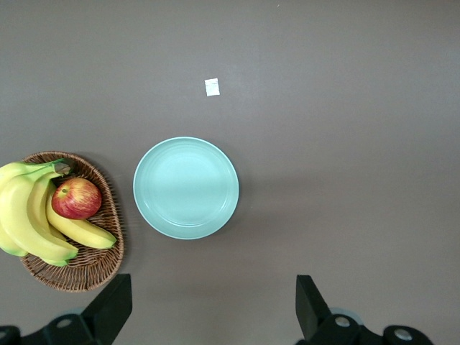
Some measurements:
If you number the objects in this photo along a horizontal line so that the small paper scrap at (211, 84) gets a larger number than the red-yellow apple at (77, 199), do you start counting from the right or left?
left
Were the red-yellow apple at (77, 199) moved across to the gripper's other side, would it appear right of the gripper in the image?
yes
